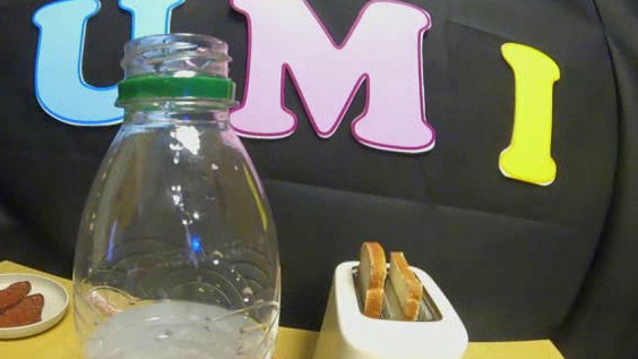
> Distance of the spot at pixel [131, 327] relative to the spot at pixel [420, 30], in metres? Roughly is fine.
~0.64 m
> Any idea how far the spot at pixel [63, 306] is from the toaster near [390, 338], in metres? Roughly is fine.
I'd say 0.43 m.
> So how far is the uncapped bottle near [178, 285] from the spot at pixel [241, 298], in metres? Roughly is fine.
Best guess: 0.02 m.
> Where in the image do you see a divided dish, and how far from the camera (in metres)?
I can't find the divided dish in this picture.
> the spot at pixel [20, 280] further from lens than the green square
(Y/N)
This image doesn't seem to have a green square in it.
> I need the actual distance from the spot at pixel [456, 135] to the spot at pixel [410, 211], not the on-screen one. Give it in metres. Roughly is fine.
That's roughly 0.16 m.
